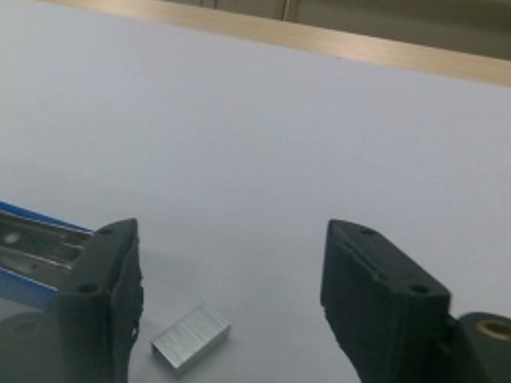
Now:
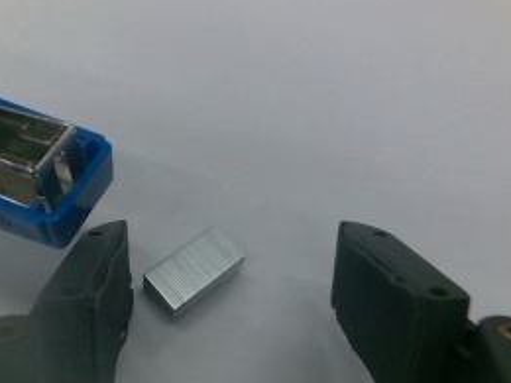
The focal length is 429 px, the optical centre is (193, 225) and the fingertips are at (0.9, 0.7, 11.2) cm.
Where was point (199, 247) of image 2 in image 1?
[194, 319]
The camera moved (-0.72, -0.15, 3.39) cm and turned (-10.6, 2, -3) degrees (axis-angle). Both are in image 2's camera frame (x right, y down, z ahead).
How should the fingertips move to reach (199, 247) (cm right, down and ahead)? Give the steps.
Same point in image 1: (194, 319)
Lens distortion: small
With the camera's turn undone = (194, 319) rotated by (10.6, -2, 3) degrees = (176, 238)
Parallax in x = 176 - 199 = -23 px
Pixels from centre = 176 - 193 = -17 px
Depth = (focal length × move right - pixels from centre × move ahead) / parallax = (429 × (-0.72) - (-17) × 3.39) / (-23) = (-308.88 - (-57.63)) / (-23) = -251.25 / (-23) = 10.9 cm
Right of the camera = (x - centre x) × depth / focal length = (199 - 193) × 10.9 / 429 = 0.2 cm
Down from the camera = (y - centre y) × depth / focal length = (247 - 225) × 10.9 / 429 = 0.6 cm
Offset = (right, down, depth) - fingertips = (0.2, 0.6, 10.9) - (0.9, 0.7, 11.2) = (-0.7, -0.1, -0.3) cm
Between the fingers? yes
